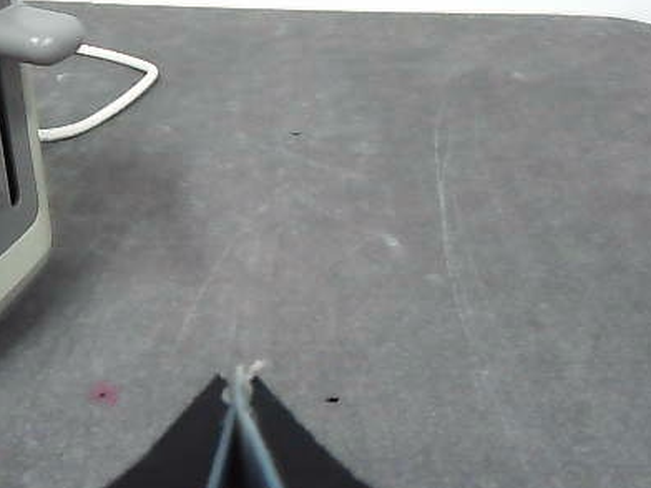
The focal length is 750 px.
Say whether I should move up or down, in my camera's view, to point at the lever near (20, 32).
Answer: Up, in the image.
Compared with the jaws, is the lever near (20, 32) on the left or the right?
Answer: I'd say left.
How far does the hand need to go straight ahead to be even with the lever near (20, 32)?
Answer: Something like 5 in.
